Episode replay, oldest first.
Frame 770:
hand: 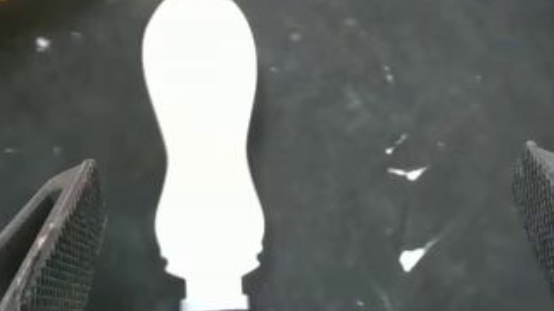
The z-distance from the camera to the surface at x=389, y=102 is 29.5 cm.
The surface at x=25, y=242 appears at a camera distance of 9.3 cm.
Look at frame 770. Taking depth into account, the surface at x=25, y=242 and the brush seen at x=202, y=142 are 14.0 cm apart.
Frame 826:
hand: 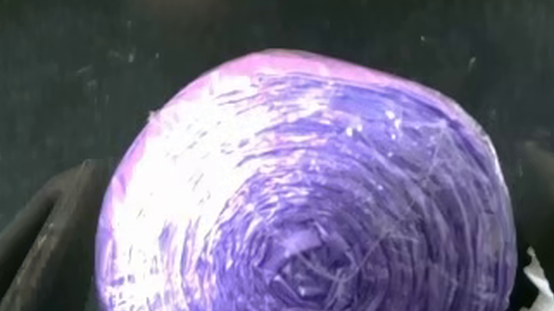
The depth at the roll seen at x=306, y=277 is 7.7 cm.
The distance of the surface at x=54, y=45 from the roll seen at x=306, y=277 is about 13.9 cm.
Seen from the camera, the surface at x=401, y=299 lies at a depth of 7.8 cm.
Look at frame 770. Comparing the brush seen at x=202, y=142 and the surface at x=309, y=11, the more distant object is the surface at x=309, y=11.
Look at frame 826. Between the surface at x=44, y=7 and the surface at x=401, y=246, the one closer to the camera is the surface at x=401, y=246.
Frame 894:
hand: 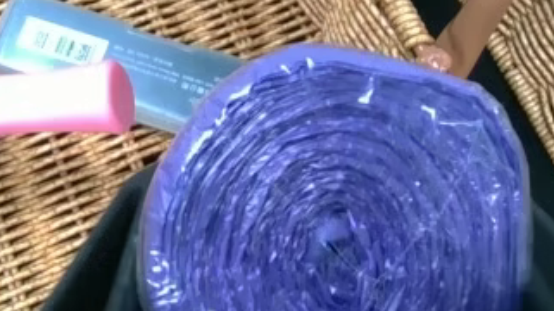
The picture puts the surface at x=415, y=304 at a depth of 8.1 cm.
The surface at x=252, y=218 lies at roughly 7.8 cm from the camera.
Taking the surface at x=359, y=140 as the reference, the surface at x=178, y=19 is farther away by 16.5 cm.
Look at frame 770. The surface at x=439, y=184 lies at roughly 28.7 cm from the camera.
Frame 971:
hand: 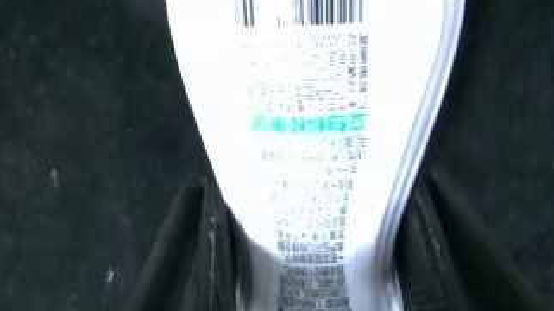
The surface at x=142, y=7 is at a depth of 10.9 cm.
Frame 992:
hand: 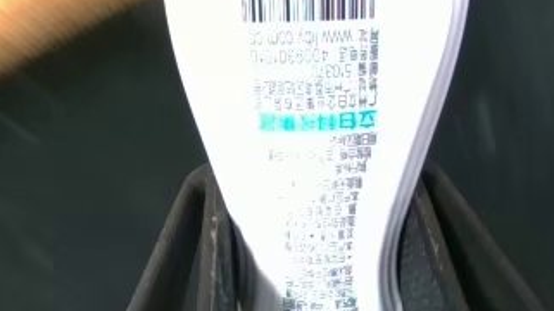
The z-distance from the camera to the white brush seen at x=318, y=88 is 9.3 cm.
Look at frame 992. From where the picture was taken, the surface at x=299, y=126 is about 9.5 cm away.
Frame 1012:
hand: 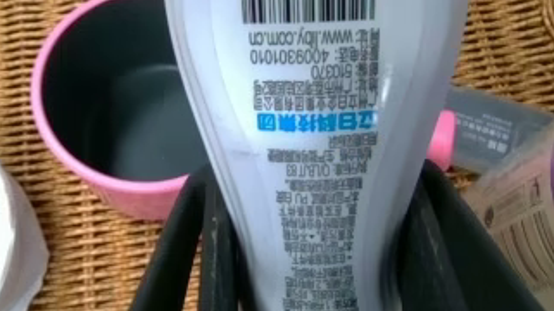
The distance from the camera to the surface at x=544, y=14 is 28.8 cm.
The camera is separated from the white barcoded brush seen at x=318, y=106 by 8.8 cm.
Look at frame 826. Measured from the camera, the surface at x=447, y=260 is 7.9 cm away.
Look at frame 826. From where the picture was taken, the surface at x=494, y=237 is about 8.1 cm away.
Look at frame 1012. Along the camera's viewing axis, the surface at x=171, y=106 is 26.1 cm out.
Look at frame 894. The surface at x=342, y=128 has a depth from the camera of 8.0 cm.
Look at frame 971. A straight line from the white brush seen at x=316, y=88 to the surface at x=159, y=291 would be 4.0 cm long.
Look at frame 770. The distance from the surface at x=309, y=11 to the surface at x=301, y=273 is 13.8 cm.
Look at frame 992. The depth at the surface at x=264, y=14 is 8.9 cm.
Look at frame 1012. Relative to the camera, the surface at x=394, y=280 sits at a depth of 11.0 cm.
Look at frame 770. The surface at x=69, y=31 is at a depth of 25.4 cm.
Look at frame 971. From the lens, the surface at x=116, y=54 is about 11.2 cm away.
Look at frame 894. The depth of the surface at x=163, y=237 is 7.7 cm.
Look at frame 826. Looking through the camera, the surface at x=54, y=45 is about 18.1 cm away.
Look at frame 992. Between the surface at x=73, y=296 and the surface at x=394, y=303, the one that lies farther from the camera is the surface at x=73, y=296.
